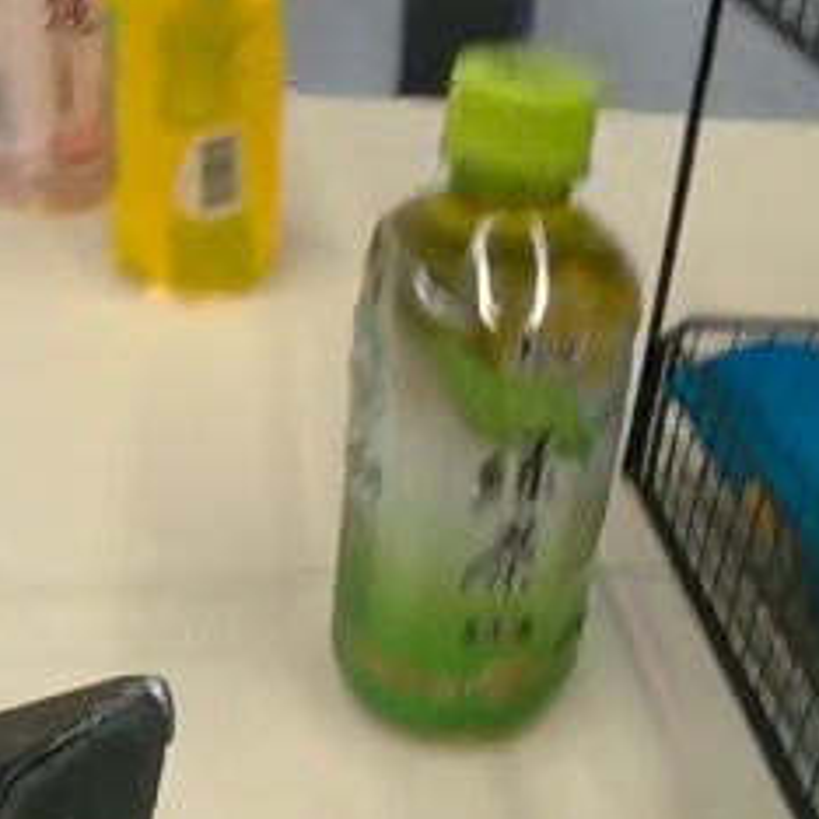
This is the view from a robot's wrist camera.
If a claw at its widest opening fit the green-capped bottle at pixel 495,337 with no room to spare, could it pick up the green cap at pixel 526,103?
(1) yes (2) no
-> 1
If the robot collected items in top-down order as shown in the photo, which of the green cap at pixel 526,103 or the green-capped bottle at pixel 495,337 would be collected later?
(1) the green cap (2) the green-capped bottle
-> 2
